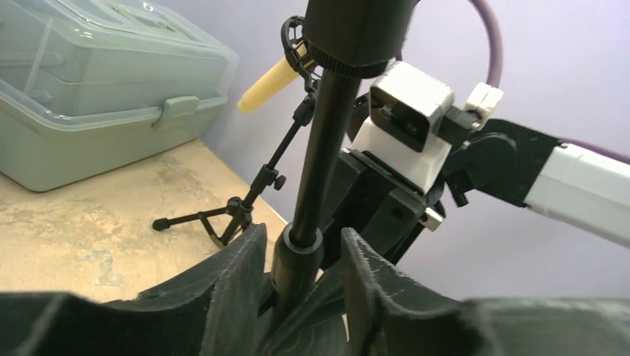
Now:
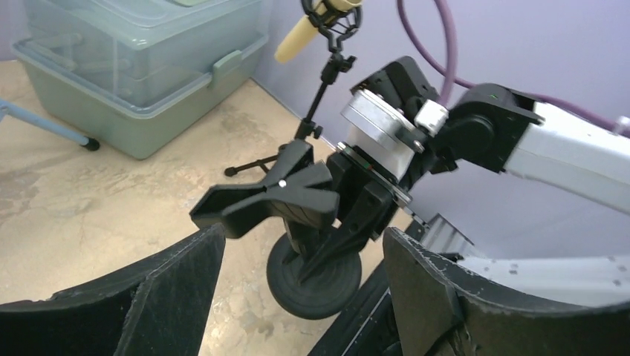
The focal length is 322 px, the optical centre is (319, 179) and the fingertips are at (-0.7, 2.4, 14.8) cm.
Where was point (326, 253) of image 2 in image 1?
[318, 301]
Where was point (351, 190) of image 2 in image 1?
[351, 214]
